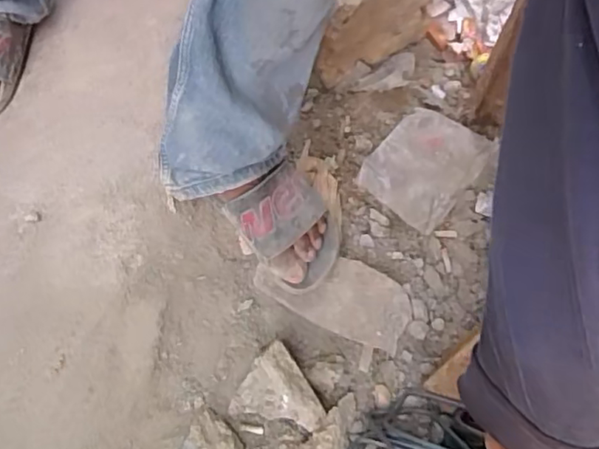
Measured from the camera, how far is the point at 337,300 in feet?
2.23

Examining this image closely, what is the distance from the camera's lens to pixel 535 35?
220 millimetres

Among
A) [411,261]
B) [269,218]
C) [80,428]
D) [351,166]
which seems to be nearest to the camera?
[80,428]

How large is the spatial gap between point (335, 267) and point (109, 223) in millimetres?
273

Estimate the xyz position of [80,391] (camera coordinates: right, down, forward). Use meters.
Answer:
(-0.224, 0.170, 0.575)

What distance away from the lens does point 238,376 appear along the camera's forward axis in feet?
2.09

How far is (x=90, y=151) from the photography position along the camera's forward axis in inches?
28.55

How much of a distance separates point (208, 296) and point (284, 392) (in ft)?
0.51

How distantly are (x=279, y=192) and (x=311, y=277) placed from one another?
104mm

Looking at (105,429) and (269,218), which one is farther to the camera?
(269,218)

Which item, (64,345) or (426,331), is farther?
(426,331)

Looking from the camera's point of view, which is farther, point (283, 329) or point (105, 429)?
point (283, 329)

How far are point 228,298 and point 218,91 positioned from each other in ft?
0.80

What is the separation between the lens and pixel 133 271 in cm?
65.5

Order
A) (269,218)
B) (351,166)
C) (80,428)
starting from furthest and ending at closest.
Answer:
(351,166)
(269,218)
(80,428)

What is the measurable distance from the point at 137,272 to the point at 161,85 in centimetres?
29.7

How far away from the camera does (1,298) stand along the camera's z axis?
0.60m

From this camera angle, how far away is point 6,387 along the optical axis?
556mm

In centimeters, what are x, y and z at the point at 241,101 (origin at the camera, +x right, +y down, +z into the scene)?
(-5.8, -12.3, 58.2)

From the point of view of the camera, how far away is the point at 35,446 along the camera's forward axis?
1.777 feet

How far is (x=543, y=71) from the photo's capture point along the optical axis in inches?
8.55

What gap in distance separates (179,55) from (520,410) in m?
0.45

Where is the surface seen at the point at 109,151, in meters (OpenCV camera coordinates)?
(-0.245, -0.094, 0.733)
